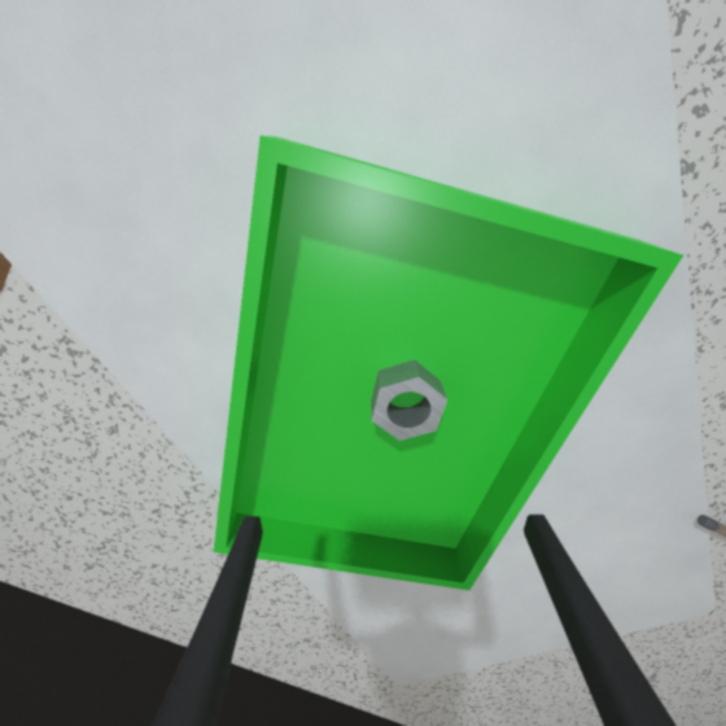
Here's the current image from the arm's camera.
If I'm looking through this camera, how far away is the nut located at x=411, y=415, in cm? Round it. 20 centimetres.
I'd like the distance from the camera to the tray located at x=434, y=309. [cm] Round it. 18 centimetres.
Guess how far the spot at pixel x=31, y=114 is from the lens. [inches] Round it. 6 inches.
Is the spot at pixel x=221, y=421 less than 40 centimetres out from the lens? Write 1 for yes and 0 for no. 1
